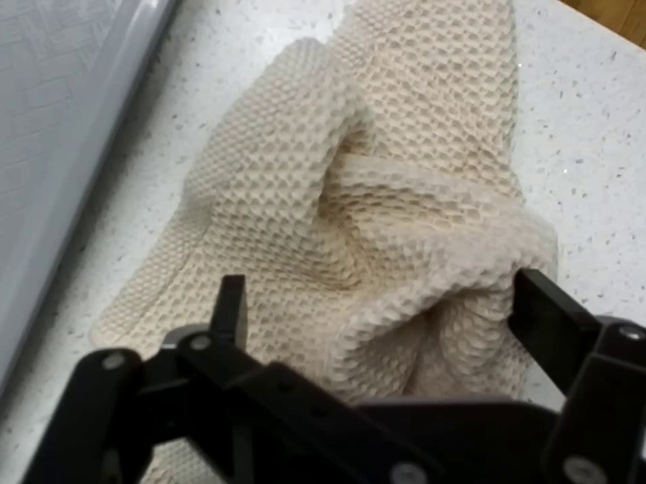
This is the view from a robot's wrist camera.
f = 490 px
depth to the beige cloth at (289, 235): 7 in
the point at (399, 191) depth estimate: 7 in
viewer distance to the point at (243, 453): 4 in
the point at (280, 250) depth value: 7 in
